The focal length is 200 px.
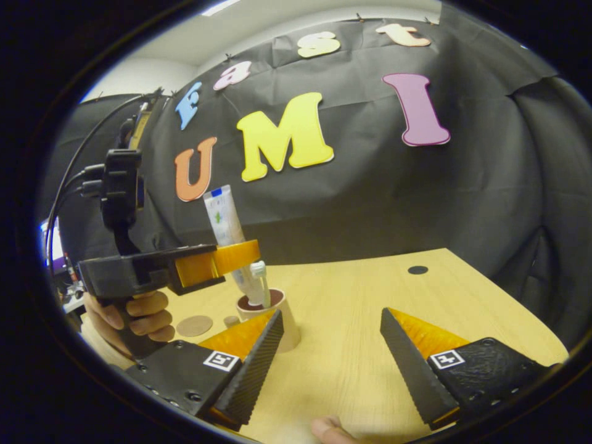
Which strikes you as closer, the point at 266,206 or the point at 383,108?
the point at 383,108

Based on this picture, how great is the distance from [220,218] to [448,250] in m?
0.643

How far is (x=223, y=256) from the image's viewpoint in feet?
0.576

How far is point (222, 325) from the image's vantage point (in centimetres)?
34.1

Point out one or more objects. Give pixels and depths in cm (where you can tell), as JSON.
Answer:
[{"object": "tube", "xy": [226, 225], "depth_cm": 20.8}, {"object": "toothbrush", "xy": [258, 274]}, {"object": "desktop", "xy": [356, 308], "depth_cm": 32.9}, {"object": "cup", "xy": [288, 330]}, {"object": "coaster", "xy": [194, 325], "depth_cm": 34.0}]

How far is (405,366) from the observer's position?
0.221 feet

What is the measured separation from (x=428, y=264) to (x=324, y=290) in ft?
0.952

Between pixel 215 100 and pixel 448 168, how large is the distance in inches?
40.99

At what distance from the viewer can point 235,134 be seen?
699 millimetres

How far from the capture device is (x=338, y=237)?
0.607 m

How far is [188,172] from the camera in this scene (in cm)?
80.7

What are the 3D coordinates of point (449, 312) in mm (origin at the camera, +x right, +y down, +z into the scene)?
(249, 175, 222)

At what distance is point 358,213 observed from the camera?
0.562m

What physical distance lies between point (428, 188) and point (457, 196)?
101 mm

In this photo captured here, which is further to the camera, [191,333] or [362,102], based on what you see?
[362,102]

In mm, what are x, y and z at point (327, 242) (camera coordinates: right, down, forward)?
(101, 75, 622)

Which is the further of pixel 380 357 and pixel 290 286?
pixel 290 286

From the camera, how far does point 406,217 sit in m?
0.518
